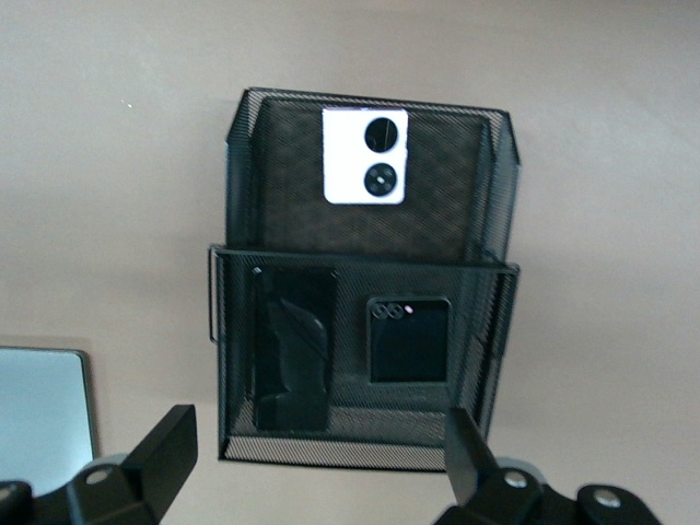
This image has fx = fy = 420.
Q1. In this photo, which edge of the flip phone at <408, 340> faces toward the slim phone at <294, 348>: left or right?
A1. left

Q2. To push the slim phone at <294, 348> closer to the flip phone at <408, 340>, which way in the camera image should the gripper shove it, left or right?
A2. right

